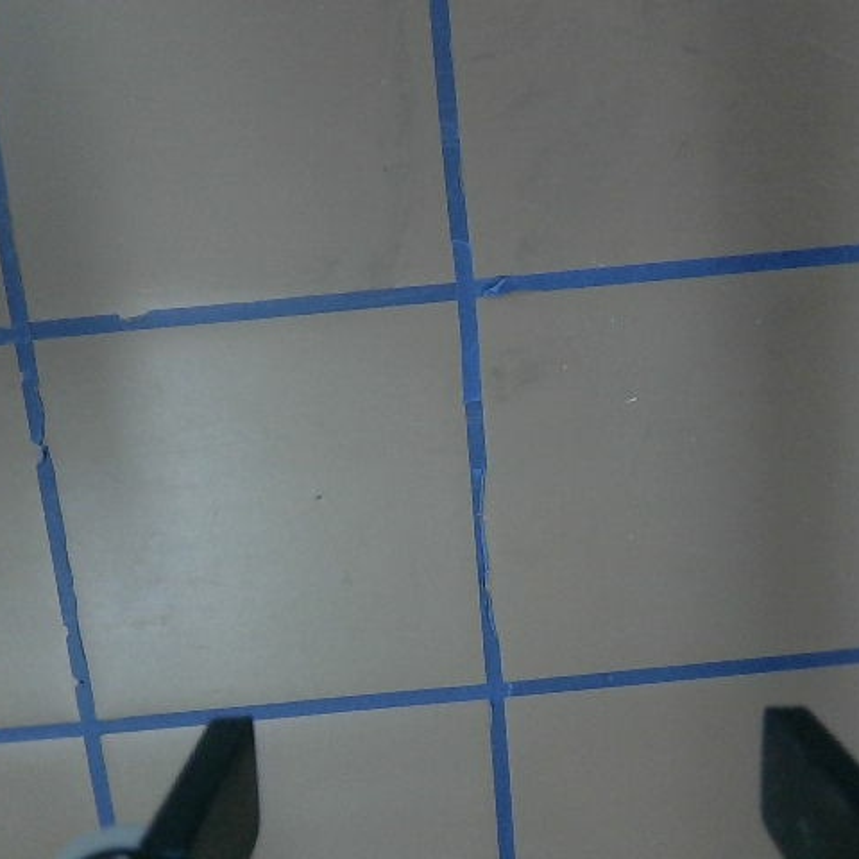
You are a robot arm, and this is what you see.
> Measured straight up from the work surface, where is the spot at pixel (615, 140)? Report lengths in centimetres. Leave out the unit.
0.0
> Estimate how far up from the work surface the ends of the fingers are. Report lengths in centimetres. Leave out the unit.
31.6
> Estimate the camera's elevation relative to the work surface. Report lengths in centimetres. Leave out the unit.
46.4
